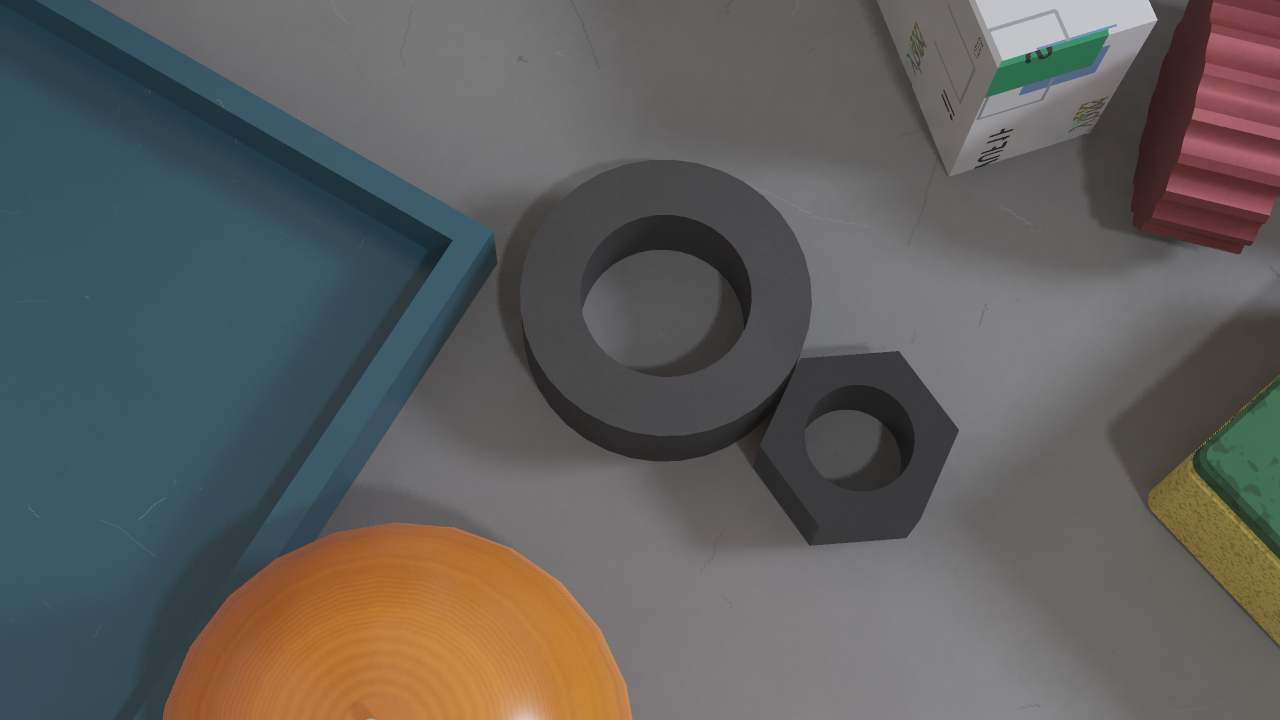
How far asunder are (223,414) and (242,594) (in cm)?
6.9

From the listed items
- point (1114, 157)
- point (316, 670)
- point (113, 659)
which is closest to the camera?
point (316, 670)

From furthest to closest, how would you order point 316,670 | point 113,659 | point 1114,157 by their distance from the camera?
point 1114,157 → point 113,659 → point 316,670

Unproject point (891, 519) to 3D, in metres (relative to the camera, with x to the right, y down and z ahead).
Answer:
(0.046, 0.029, 0.361)

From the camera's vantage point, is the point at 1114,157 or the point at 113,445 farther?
the point at 1114,157

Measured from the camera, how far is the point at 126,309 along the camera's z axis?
38.4 centimetres

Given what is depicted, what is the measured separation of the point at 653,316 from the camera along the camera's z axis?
390mm

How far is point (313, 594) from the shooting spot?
0.306 m

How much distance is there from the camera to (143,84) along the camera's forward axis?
39.7 centimetres

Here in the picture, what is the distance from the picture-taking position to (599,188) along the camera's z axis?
0.377m

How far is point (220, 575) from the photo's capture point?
369 millimetres

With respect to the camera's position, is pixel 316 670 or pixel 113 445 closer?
pixel 316 670

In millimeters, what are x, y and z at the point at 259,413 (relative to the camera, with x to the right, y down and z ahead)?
(-72, 10, 379)

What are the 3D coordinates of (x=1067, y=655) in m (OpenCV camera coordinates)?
(0.080, 0.055, 0.372)

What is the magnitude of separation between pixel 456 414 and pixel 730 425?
0.055 m

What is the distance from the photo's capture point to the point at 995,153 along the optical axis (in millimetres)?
395

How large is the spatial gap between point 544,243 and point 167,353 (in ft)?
0.249

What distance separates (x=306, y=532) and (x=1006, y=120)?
15.3 cm

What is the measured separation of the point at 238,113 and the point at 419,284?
0.155ft

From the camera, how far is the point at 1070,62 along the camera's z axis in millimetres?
361

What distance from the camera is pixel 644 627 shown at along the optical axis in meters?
0.371

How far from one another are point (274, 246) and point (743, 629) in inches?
4.62

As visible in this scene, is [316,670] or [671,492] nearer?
[316,670]
